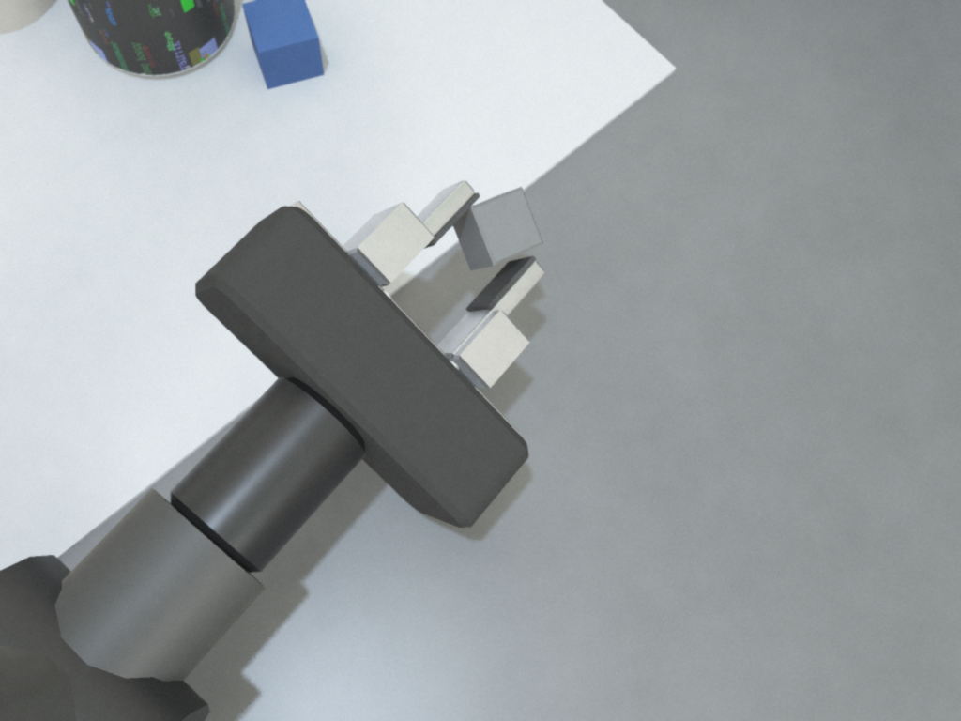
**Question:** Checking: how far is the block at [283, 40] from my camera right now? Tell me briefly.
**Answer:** Depth: 448 millimetres.

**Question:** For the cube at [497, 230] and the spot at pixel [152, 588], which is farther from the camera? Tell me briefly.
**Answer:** The cube at [497, 230] is the farther one.

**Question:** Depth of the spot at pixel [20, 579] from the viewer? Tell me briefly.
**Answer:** Depth: 295 millimetres.

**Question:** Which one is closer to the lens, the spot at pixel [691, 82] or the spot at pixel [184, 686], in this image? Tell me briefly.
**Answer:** the spot at pixel [184, 686]

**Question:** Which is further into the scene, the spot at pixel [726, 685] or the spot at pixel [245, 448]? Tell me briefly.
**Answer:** The farther one is the spot at pixel [726, 685].

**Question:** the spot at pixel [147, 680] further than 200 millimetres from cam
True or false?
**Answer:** true

